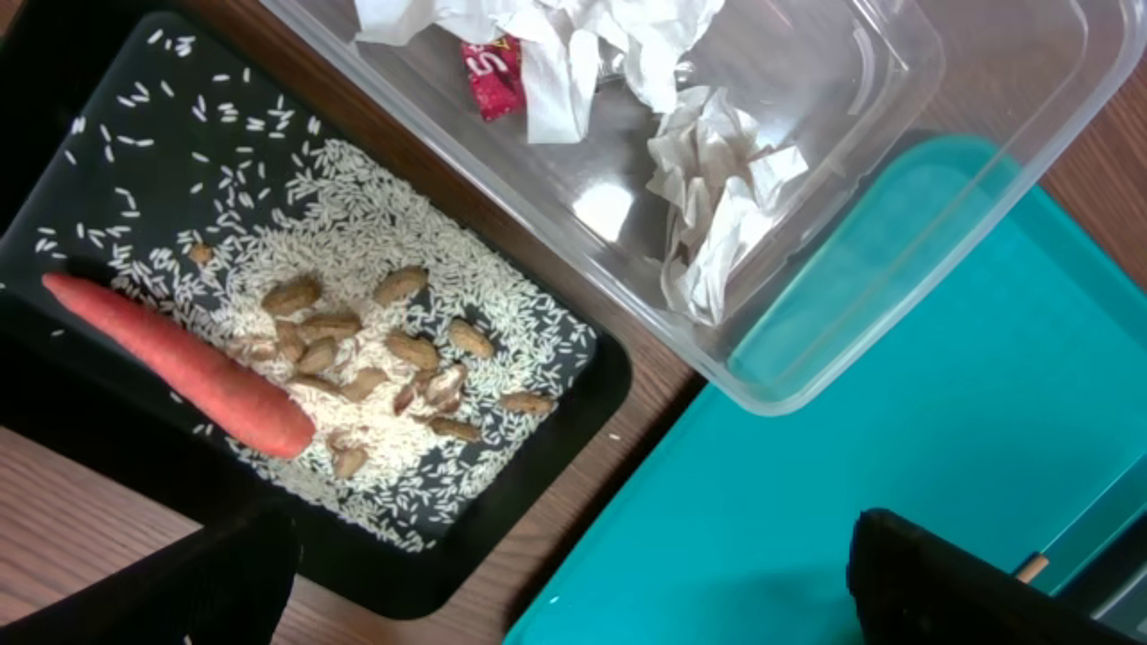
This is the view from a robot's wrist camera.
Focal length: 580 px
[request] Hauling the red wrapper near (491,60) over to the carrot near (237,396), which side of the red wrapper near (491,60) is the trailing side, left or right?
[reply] Right
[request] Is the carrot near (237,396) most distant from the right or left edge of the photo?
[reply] Right
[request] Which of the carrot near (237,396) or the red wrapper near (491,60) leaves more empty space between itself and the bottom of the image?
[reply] The red wrapper
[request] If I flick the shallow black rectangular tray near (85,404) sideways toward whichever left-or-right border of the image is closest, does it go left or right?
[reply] Left
